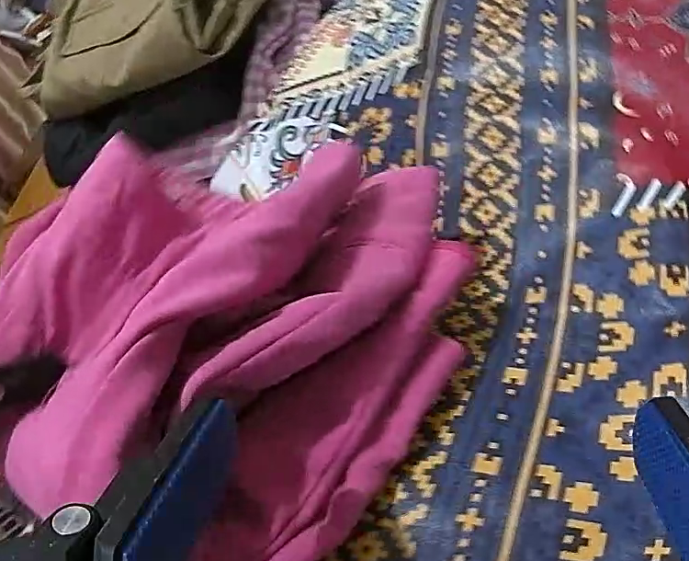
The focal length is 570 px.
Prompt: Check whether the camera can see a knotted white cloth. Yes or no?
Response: No

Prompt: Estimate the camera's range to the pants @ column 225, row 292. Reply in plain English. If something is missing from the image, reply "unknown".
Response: Seen from the camera, the pants @ column 225, row 292 lies at a depth of 0.16m.

